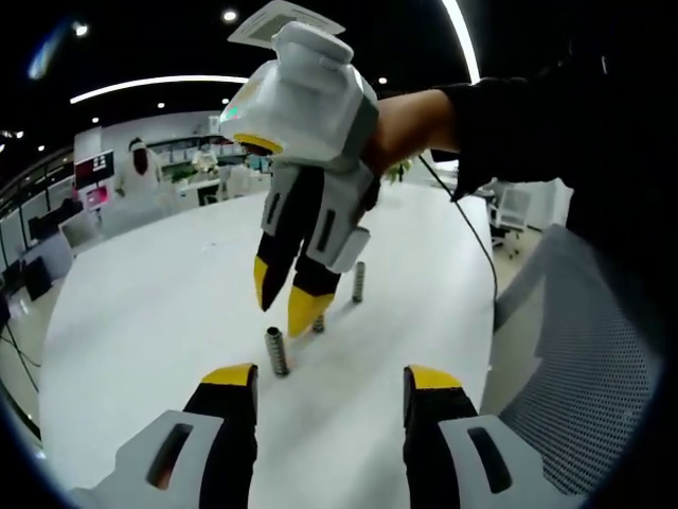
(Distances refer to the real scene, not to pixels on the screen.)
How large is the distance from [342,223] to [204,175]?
369.4 centimetres

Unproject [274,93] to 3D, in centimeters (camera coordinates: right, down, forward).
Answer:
(-2.7, -7.3, 7.5)

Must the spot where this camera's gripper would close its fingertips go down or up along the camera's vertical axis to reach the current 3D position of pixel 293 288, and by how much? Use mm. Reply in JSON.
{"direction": "up", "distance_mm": 40}

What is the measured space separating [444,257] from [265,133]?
455 mm

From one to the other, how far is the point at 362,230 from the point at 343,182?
1.23 inches

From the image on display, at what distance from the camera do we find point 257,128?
84 mm

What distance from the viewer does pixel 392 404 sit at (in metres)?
0.17

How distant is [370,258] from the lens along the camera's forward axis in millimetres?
443

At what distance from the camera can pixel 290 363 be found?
21.1cm

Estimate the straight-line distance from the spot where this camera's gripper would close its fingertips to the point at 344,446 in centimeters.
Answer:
8.6

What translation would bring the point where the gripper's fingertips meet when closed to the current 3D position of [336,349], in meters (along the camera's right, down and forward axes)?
(-0.004, 0.036, 0.115)

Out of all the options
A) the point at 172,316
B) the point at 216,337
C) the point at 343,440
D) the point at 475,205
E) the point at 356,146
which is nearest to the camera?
the point at 356,146

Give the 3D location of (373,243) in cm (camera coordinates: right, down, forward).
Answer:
(8.5, -4.4, 51.4)

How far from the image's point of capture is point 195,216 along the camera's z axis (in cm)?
82.1

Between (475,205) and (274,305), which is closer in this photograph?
(274,305)

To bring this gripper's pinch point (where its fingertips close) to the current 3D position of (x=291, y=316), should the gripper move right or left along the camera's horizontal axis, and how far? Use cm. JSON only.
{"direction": "left", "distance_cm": 3.7}

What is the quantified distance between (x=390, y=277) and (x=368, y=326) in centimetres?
13.1

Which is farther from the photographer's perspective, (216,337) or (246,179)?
(246,179)

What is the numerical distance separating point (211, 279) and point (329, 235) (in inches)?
12.34

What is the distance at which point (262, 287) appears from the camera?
7.11 inches

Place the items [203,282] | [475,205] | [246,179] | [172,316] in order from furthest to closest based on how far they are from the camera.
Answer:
1. [246,179]
2. [475,205]
3. [203,282]
4. [172,316]

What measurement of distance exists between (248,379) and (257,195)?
1.25 m

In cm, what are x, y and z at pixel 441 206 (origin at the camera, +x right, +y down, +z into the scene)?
(51.6, -27.6, 99.8)

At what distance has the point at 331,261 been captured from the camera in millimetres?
138

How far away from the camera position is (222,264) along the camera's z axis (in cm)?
41.2

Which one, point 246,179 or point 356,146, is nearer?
point 356,146

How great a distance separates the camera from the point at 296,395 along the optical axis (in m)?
0.18
